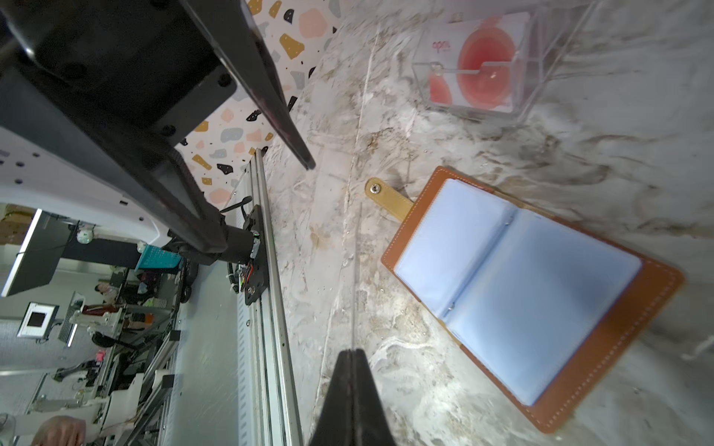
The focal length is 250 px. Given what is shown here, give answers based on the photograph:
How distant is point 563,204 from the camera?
161 millimetres

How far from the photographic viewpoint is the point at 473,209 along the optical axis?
19.4 centimetres

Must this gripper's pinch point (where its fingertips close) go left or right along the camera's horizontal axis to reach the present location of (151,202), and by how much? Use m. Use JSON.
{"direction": "left", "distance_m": 0.071}

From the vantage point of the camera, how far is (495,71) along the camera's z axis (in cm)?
18.7

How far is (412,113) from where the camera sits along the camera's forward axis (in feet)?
0.942

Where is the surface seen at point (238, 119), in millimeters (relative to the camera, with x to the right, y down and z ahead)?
(-286, -240, 634)

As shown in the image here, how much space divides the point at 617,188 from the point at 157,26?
24.2cm

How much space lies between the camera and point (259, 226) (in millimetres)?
497

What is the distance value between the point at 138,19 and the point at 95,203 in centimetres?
33.2

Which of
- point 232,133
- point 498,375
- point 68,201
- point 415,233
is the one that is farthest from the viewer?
point 232,133

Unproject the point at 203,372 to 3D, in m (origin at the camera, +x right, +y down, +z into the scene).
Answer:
(-0.307, 0.295, 0.517)

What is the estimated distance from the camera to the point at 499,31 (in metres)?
0.174

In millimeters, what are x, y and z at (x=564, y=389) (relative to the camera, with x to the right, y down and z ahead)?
(116, 86, 136)

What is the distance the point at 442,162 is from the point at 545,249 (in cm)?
11.3

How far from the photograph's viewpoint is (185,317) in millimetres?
739

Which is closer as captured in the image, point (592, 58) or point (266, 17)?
point (592, 58)

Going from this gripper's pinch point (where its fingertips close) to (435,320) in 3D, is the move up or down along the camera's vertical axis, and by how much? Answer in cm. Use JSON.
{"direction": "down", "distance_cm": 2.5}

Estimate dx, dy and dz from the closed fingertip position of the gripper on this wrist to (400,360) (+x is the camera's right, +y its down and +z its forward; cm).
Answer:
(4.2, 6.1, 11.8)

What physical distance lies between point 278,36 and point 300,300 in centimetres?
53.5

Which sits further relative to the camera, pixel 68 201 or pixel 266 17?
pixel 266 17

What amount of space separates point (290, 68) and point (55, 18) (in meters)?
0.591

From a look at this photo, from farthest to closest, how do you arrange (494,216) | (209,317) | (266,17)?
(209,317) > (266,17) > (494,216)

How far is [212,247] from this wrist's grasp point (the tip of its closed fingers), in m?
0.068

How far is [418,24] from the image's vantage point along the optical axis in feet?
1.065

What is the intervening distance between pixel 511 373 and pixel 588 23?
0.234m

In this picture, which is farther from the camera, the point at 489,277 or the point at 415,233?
the point at 415,233

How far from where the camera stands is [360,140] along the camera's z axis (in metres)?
0.347
